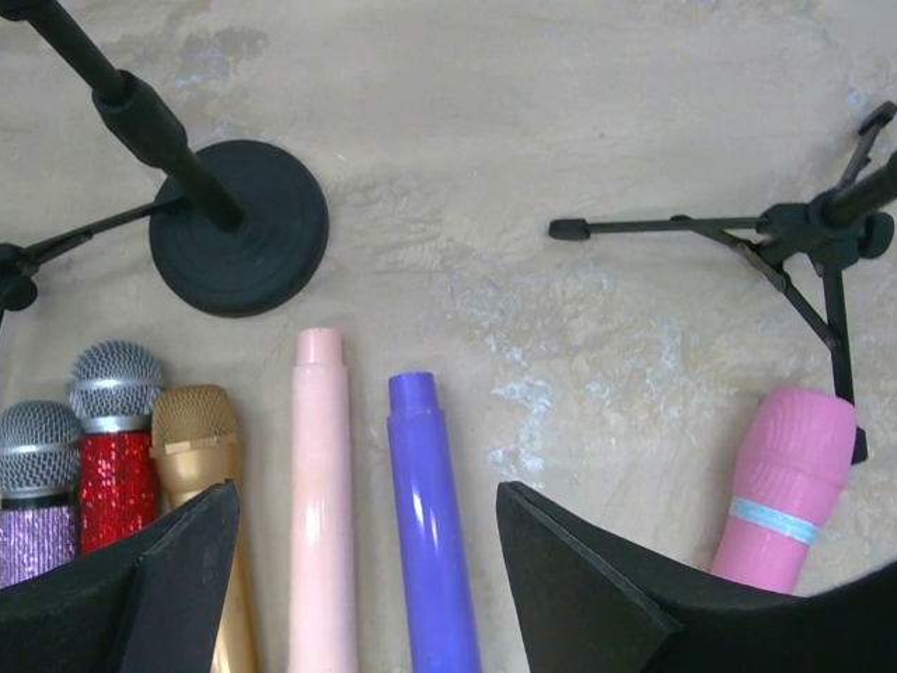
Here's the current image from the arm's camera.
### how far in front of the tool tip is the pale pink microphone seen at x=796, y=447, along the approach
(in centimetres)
8.9 centimetres.

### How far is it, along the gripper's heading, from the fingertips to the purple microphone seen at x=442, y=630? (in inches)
1.6 inches.

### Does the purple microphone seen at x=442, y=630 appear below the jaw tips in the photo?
Yes.

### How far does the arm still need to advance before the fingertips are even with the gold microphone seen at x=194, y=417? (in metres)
0.126 metres.

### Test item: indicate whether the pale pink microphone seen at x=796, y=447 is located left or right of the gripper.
Right.

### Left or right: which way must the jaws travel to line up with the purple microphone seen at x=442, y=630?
Right.

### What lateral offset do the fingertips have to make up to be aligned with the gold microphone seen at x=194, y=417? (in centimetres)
Left by 9.1 centimetres.

